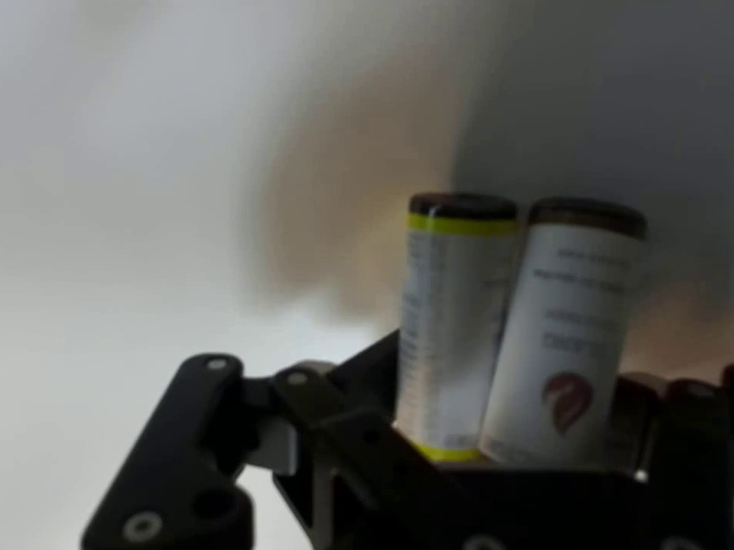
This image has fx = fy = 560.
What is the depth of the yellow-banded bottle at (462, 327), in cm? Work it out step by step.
True span ≈ 2.2 cm
Edge pixels: (400, 324), (499, 330)
Apparent span = √((499 - 400)² + (330 - 324)²) = 99 px
Distance from the camera = focal length · true span / apparent span = 560 · 2.2 / 99 = 12.4 cm
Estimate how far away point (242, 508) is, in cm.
8.6
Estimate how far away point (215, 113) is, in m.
0.14
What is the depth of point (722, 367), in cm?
13.6
